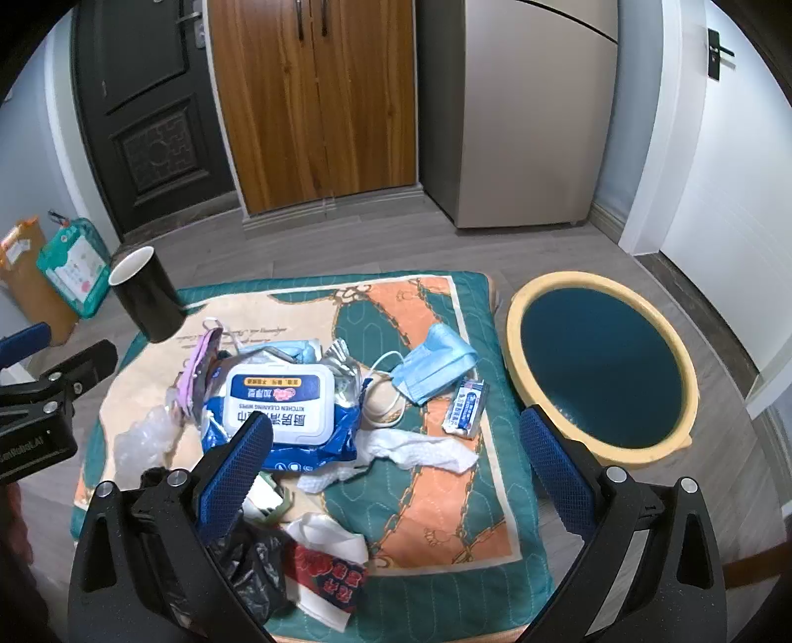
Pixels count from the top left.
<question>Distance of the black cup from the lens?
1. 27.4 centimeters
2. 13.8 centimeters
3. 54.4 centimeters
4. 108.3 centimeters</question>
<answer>1</answer>
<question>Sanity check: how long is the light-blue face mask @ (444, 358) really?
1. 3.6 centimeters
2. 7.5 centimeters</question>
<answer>2</answer>
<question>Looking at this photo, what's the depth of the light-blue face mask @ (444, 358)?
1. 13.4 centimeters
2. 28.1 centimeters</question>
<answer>2</answer>
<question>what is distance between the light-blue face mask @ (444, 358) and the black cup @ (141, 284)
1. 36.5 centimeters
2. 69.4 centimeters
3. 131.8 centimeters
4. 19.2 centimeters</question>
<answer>1</answer>
